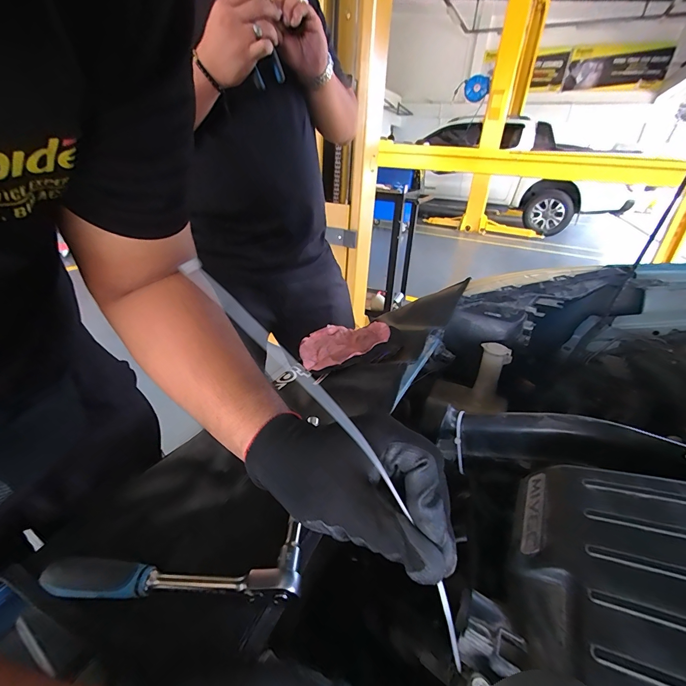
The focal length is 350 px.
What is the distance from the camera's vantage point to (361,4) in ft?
4.614

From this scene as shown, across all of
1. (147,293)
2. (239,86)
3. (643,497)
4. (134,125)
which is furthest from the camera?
(239,86)

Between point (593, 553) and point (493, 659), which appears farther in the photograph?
point (593, 553)

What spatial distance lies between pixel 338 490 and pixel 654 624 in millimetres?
176

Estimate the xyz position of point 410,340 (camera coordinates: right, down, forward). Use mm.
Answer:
(111, -5, 573)

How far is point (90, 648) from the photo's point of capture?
0.234m

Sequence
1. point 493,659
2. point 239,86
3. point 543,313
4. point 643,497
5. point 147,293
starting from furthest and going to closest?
point 543,313, point 239,86, point 147,293, point 643,497, point 493,659

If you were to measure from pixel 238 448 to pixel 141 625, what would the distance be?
0.128m

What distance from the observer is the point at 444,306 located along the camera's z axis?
27.71 inches

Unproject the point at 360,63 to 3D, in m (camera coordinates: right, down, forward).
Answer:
(0.074, -1.205, 1.508)

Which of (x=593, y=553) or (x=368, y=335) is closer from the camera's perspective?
(x=593, y=553)

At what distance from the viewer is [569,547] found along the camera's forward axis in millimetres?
226

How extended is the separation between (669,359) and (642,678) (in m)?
0.605

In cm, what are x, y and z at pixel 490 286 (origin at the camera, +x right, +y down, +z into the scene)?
(30.6, -11.6, 72.2)

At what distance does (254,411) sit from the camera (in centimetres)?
26.4

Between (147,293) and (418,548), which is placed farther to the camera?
(147,293)

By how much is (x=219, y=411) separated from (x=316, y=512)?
108 millimetres

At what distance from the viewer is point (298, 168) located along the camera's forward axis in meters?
0.708

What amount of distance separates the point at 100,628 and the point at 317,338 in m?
0.461

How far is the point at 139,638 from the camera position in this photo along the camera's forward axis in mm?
231

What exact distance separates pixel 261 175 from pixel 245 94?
0.132 meters

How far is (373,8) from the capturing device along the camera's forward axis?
1374 millimetres

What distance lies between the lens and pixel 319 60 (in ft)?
2.117
